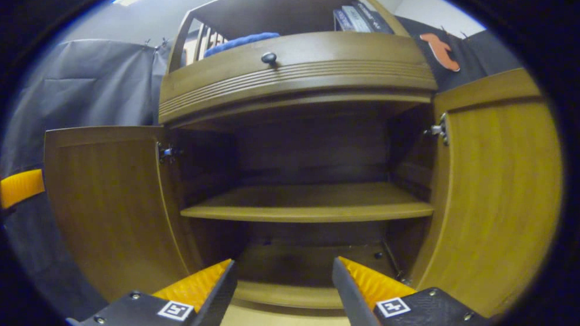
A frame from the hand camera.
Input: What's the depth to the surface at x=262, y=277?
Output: 43 cm
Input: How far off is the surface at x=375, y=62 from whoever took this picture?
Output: 24 cm
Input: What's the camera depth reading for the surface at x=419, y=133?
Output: 31 cm
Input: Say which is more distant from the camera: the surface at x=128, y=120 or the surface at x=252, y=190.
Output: The surface at x=128, y=120
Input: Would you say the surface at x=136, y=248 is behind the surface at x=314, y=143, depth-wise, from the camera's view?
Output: No
